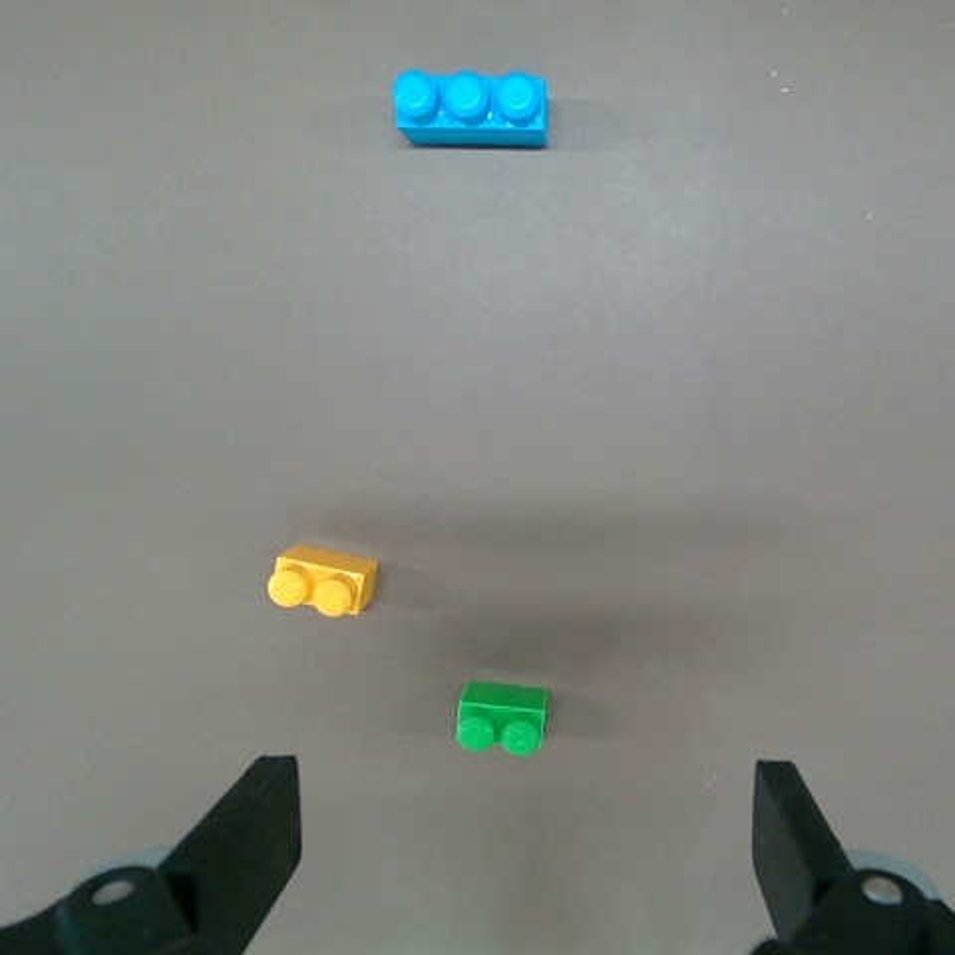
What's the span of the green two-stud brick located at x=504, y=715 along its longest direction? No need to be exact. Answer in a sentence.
From one end to the other, the green two-stud brick located at x=504, y=715 is roughly 6 cm.

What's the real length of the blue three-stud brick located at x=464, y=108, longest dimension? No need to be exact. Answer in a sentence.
The object referred to as the blue three-stud brick located at x=464, y=108 is roughly 9 cm long.

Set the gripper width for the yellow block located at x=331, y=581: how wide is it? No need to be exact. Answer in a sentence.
The breadth of the yellow block located at x=331, y=581 is about 6 cm.

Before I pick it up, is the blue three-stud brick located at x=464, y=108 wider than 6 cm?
no

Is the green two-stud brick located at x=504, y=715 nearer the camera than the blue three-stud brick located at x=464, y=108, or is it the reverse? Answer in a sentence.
Of the two, the green two-stud brick located at x=504, y=715 and the blue three-stud brick located at x=464, y=108, the one nearest the camera is the blue three-stud brick.

